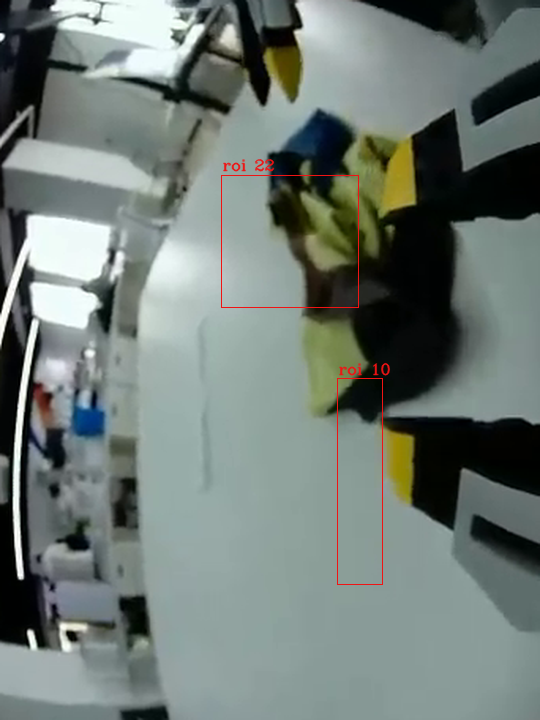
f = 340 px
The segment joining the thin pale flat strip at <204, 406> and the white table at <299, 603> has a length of 0.344 m.
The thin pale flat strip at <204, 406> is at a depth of 0.536 m.
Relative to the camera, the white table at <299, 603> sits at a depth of 0.269 m.
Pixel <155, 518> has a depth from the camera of 0.767 m.
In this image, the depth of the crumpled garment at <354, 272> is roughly 0.203 m.
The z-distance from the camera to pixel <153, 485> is 0.799 m.
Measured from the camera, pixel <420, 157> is 0.076 m away.
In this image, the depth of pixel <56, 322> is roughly 5.507 m.
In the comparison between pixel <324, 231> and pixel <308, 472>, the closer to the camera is pixel <324, 231>.
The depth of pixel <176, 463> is 0.644 m.
